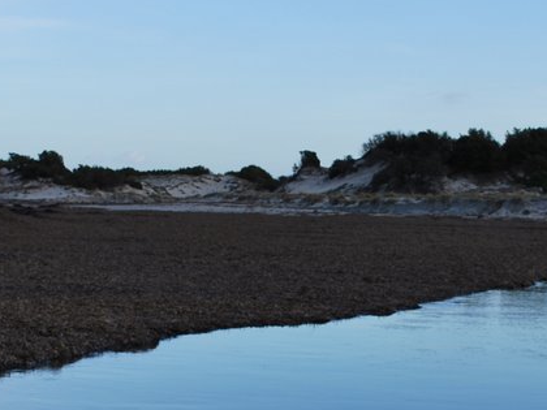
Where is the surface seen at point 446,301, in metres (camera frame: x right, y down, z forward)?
(3.93, 2.19, 27.34)

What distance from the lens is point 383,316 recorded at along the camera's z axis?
23.8 metres

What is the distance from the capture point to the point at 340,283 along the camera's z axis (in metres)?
28.8

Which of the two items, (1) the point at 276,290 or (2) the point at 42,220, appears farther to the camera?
(2) the point at 42,220

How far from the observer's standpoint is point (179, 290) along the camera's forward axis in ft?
83.4

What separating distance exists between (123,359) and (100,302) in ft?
16.3

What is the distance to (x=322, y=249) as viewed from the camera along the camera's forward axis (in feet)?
133

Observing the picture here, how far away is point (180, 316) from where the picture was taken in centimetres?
2160

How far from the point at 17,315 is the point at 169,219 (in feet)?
163

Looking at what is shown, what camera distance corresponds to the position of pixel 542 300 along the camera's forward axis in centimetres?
2794

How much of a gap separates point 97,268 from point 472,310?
30.7 feet

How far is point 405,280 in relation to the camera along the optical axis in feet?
101

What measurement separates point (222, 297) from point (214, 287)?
193 cm

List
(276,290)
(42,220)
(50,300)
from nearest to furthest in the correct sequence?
1. (50,300)
2. (276,290)
3. (42,220)

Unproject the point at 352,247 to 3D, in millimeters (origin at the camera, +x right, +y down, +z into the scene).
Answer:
(2729, 1490, 41742)

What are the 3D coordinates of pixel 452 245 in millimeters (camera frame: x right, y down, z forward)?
(6750, 1522, 45336)

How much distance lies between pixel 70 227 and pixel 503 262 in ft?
72.0

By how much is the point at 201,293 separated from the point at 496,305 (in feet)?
21.7

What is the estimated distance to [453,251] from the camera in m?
41.5

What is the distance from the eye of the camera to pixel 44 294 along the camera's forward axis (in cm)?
2305

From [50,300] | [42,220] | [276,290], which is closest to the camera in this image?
[50,300]
